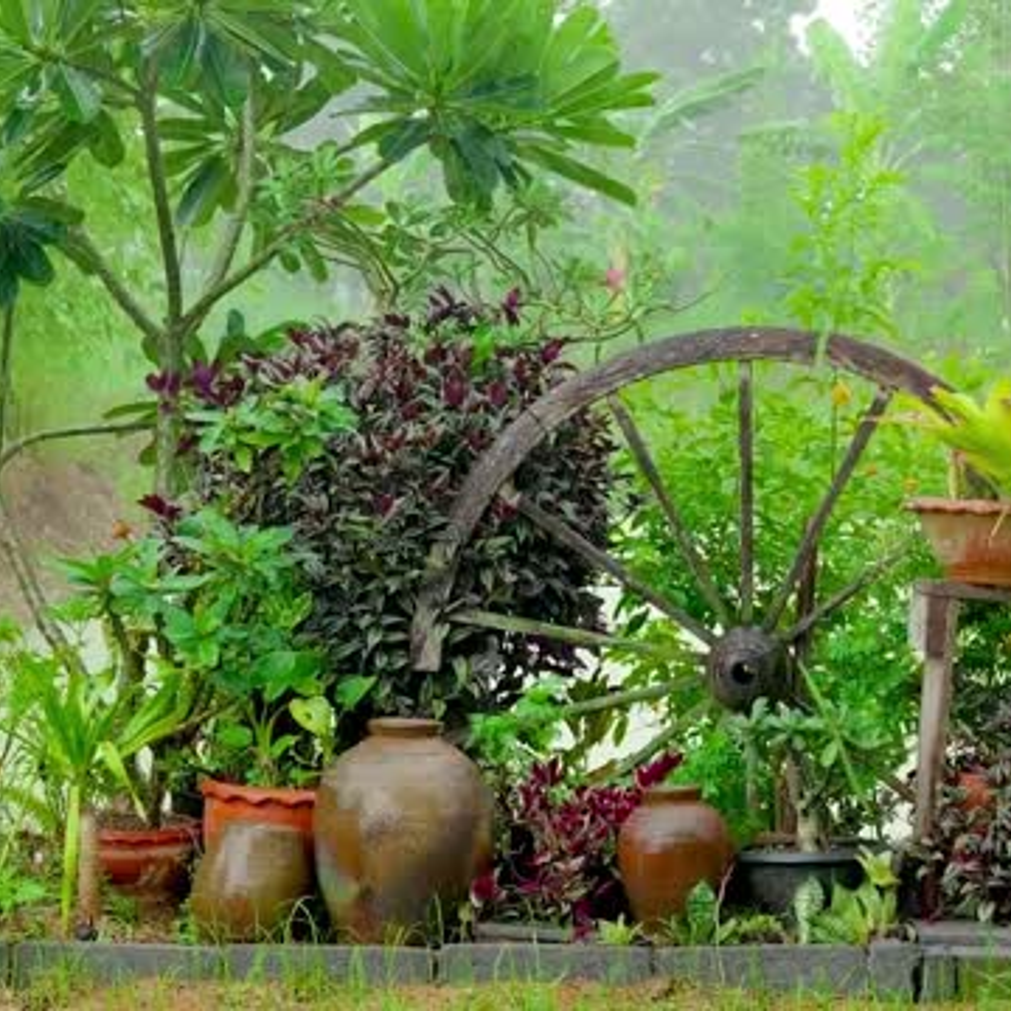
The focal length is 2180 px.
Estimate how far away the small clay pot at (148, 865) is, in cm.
534.8
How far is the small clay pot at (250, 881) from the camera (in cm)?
497.7
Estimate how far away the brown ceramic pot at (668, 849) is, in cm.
489.1
